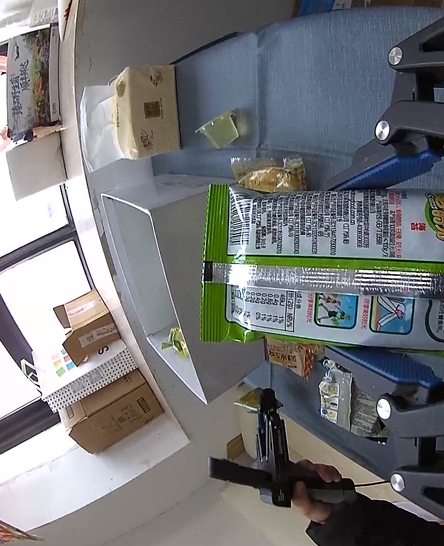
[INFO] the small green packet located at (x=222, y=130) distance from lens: 10.0 inches.
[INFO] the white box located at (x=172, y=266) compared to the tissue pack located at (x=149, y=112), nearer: The white box.
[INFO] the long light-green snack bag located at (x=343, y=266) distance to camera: 3.7 inches.
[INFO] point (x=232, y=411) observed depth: 40.1 inches.
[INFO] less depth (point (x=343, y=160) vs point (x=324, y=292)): Point (x=324, y=292).
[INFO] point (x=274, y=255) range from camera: 4.4 inches.
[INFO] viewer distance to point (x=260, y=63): 7.9 inches.
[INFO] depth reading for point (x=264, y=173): 9.5 inches.
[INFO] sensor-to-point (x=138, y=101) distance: 11.6 inches.
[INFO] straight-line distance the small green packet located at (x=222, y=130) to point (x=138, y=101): 5.7 inches.
